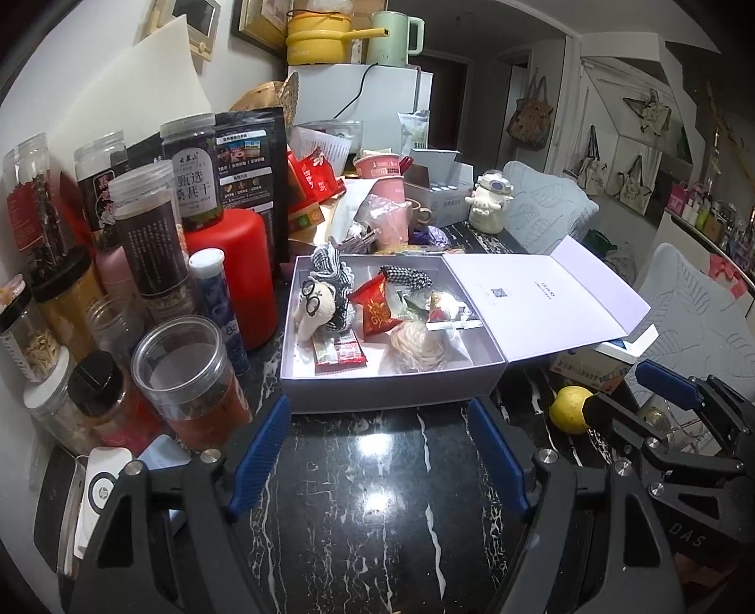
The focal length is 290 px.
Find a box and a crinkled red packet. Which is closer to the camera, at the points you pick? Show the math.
Box: pixel (601, 365), depth: about 29.9 cm
Crinkled red packet: pixel (378, 320), depth: about 34.3 cm
Depths: 29.9 < 34.3
Closer: box
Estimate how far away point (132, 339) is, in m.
0.199
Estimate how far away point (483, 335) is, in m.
0.321
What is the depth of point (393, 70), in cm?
72.5
